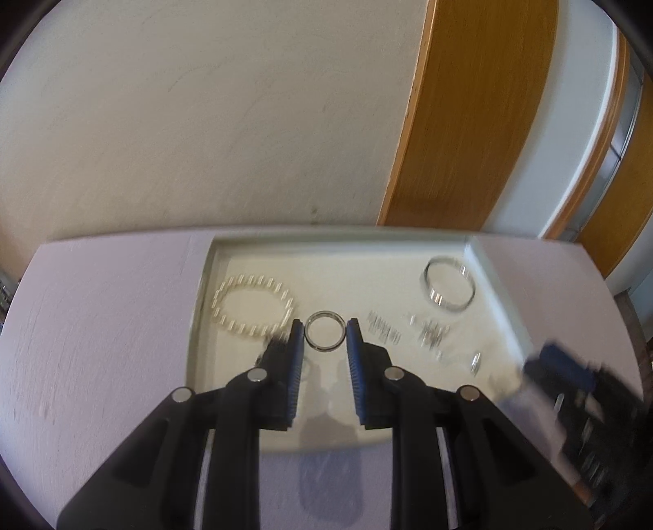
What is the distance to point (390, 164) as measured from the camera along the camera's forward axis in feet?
0.827

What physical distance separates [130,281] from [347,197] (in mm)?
269

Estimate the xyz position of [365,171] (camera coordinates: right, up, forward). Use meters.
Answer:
(0.045, 0.106, 0.259)

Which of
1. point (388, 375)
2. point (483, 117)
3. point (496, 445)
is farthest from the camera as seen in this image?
point (483, 117)

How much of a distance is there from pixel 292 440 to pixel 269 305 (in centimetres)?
11.7

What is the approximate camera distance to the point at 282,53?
0.155 metres

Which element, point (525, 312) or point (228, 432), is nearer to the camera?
point (228, 432)

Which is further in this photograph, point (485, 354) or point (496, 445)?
point (485, 354)

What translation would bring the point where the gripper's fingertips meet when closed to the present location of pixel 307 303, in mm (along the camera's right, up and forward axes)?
(-15, 2, 90)

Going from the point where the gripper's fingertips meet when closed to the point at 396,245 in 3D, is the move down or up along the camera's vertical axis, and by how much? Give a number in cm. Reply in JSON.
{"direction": "up", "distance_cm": 5.8}

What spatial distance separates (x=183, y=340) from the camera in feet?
0.606

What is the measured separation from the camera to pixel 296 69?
0.169 metres

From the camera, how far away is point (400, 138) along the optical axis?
227 millimetres

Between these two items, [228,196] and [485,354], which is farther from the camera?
[228,196]

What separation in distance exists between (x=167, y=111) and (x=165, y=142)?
3.6 cm

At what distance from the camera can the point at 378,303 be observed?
227 millimetres

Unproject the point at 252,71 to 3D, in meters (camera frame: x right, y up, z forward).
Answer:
(-0.064, 0.173, 0.165)

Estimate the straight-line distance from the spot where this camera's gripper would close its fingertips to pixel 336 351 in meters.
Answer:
0.072

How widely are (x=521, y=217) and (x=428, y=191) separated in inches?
8.53

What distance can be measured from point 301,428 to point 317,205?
23.4 cm

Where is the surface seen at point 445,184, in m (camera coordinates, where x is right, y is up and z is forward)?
(0.141, 0.097, 0.258)

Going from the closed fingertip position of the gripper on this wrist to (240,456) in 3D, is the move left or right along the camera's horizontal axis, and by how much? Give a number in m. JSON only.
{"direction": "left", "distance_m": 0.020}

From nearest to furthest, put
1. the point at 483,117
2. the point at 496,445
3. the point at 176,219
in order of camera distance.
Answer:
the point at 496,445
the point at 483,117
the point at 176,219

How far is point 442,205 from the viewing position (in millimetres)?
283

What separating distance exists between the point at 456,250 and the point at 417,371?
16.4 centimetres

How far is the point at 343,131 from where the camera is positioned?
0.222 meters

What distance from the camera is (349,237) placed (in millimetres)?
253
